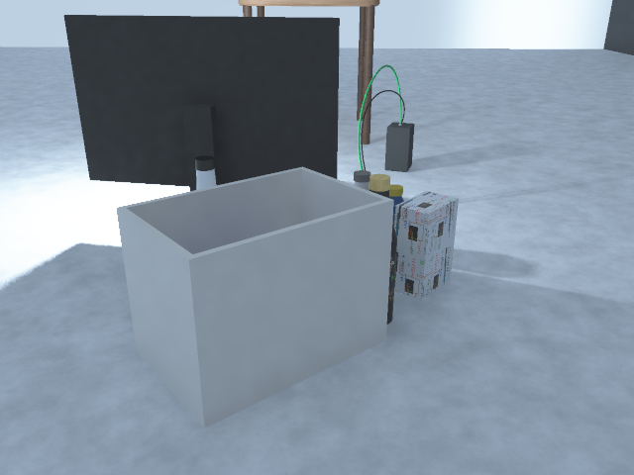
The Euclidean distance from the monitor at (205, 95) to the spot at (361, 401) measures 642 mm.
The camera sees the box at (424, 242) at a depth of 933 mm.
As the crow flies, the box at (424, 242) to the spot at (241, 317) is 378 mm.
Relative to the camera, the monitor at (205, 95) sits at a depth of 1082 mm.
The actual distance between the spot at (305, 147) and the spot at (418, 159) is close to 769 mm.
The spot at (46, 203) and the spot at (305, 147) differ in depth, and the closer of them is the spot at (305, 147).
